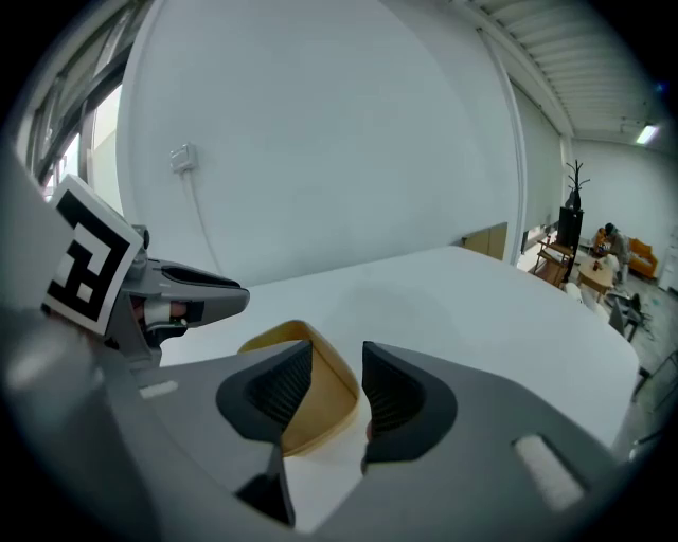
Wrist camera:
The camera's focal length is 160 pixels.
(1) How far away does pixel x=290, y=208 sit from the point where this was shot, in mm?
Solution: Roughly 501 mm.
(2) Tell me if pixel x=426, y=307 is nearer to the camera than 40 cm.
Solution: Yes.
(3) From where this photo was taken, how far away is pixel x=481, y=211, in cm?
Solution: Roughly 68.2 cm.
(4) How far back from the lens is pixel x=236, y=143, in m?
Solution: Roughly 0.391 m.
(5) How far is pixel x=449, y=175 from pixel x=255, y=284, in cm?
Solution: Roughly 93.7 cm.
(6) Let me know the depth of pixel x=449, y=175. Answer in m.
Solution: Roughly 0.579 m.
